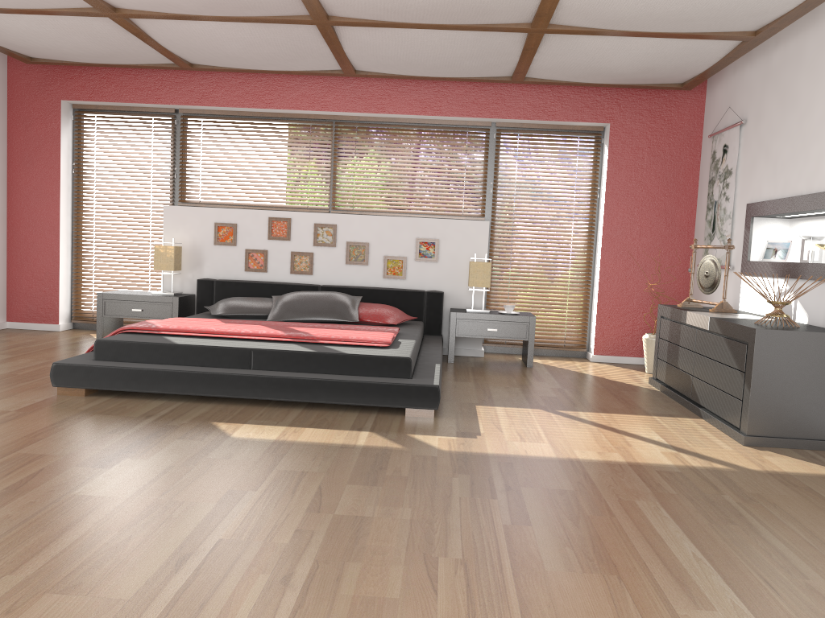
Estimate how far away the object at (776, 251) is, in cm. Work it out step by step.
Endpoints: (761, 259), (791, 242)
Physical size ≈ 23.4 cm
Size in the image = √((791 - 761)² + (259 - 242)²) = 34 px
Focal length ≈ 710 px
Depth = focal length · physical size / size in the image = 710 · 23.4 / 34 = 488.6 cm
